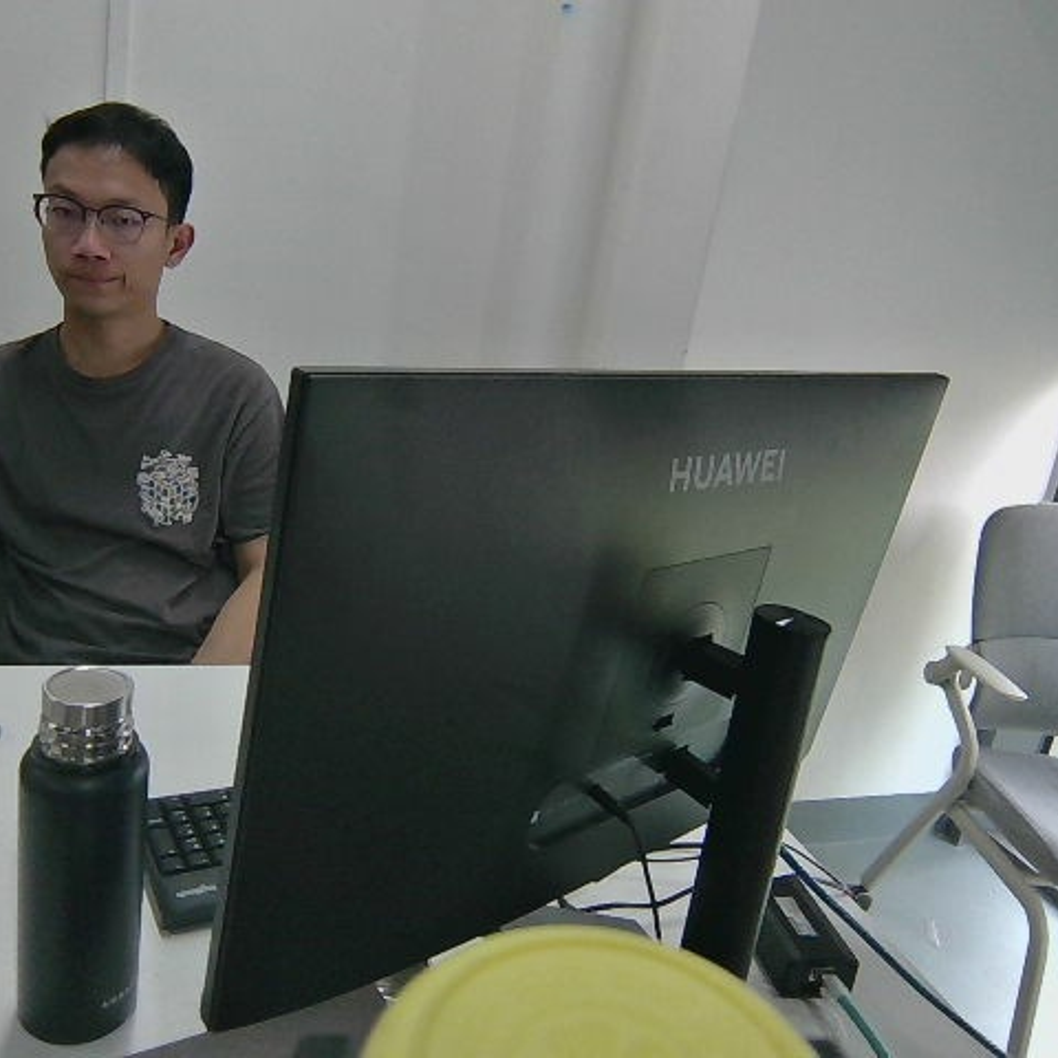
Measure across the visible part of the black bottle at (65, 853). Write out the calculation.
Physical span ≈ 6.6 cm
Edges: (18, 852), (139, 855)
Span in pixels = √((139 - 18)² + (855 - 852)²) = 121 px
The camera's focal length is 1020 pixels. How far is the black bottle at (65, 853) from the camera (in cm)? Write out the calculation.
Depth = focal length · physical span / span in pixels = 1020 · 6.6 / 121 = 55.6 cm
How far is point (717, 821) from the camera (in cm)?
55.6
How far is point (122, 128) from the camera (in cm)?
124.0
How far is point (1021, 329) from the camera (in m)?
1.970
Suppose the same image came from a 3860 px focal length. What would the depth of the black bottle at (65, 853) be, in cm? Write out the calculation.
Depth = focal length · physical span / span in pixels = 3860 · 6.6 / 121 = 210.5 cm
